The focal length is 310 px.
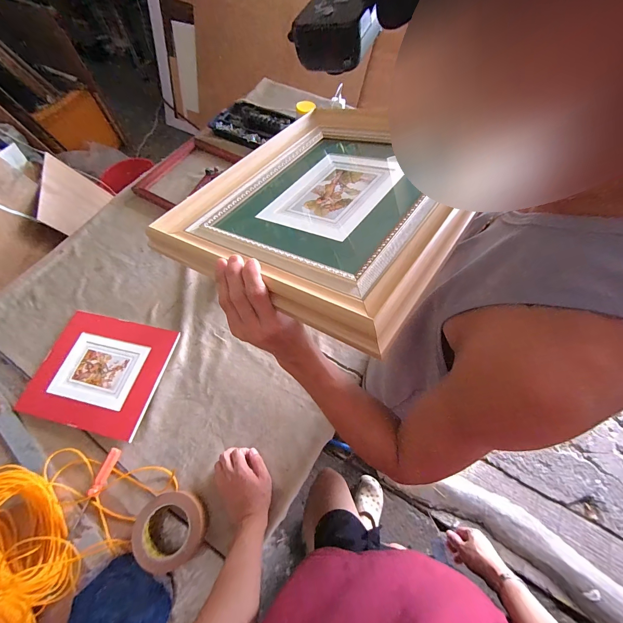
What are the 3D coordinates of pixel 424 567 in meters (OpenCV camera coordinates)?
(0.177, 0.403, 0.489)

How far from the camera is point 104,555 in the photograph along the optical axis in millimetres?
553

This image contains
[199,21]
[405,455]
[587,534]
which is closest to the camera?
[405,455]

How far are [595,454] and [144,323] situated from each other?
71.12 inches

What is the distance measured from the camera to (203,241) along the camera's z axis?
1.269 feet

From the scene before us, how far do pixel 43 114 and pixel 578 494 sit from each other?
10.541ft

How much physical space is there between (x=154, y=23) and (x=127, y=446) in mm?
2472

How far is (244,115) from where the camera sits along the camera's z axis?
3.541 feet

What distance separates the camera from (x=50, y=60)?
1735 millimetres

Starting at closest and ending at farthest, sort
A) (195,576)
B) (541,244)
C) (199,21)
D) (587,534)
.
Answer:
1. (541,244)
2. (195,576)
3. (587,534)
4. (199,21)

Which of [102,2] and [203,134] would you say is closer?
[203,134]

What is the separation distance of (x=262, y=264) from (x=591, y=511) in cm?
171.6

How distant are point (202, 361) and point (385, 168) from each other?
1.788 feet

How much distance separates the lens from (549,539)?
45.75 inches

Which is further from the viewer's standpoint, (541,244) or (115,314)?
(115,314)

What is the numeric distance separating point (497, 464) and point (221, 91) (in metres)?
2.582

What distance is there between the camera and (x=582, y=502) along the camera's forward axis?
1.259 metres

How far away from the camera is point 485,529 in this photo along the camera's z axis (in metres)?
1.203

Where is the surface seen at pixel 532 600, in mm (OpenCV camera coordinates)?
(327, 427, 459)

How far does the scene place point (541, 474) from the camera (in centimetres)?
129.6

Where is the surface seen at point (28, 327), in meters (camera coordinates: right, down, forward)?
(-0.688, 0.039, 0.756)

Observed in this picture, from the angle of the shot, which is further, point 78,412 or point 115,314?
point 115,314

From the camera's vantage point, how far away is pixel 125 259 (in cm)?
84.1
